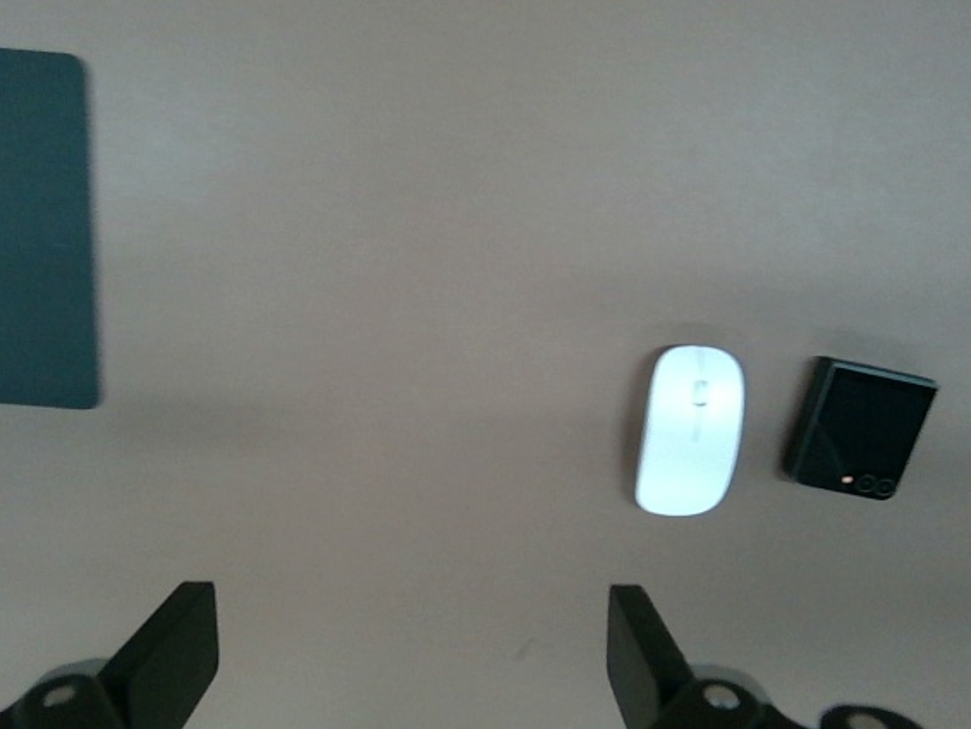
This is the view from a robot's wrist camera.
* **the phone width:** 3 in
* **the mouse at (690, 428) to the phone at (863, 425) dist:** 5 in
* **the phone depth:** 16 in
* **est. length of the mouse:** 4 in
